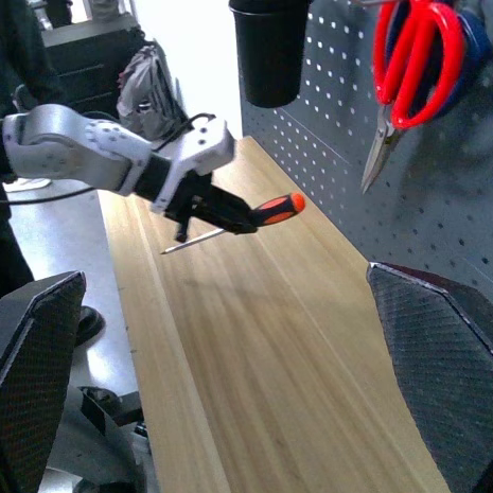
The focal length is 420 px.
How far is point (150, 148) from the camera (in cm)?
39.5
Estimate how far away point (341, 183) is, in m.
0.50
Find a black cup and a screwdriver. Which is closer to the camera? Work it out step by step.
Black cup: at (257, 21), depth ~ 37.8 cm
Screwdriver: at (281, 209), depth ~ 45.6 cm
Comparison: 37.8 < 45.6
Closer to the camera: black cup
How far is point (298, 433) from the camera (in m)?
0.35
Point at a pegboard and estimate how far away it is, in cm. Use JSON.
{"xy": [447, 209], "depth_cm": 34.3}
